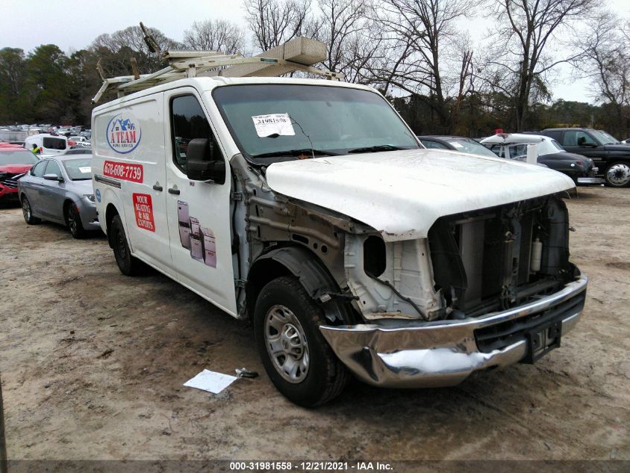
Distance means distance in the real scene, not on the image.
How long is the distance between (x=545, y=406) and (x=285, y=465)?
178cm

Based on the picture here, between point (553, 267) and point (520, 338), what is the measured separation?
799 mm

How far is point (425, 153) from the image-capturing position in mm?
3958

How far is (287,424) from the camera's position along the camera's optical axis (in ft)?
10.0

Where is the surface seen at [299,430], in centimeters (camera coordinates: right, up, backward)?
(-10, -120, -300)

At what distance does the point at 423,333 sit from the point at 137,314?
11.8 ft

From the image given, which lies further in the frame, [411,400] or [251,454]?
[411,400]

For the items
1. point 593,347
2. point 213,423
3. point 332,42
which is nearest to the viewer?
point 213,423

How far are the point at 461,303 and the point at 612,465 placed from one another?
1196 millimetres

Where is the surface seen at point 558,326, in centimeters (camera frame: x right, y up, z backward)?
(150, -56, -298)

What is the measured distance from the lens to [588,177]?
13045 mm

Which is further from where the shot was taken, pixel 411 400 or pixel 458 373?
pixel 411 400

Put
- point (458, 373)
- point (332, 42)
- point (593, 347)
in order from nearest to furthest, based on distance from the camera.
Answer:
point (458, 373) < point (593, 347) < point (332, 42)

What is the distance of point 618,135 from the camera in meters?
28.5

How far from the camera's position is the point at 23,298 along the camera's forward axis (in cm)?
573

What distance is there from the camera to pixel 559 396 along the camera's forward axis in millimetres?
3326

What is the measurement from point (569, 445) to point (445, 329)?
3.72ft

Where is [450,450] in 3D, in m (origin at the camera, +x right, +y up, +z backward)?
(0.78, -1.23, -2.78)

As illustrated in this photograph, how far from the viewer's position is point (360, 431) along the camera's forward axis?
2.97m

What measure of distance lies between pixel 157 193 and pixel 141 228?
82 cm

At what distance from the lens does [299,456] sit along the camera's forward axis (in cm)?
277

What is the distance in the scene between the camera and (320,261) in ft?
9.80

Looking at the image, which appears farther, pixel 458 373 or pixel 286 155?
pixel 286 155
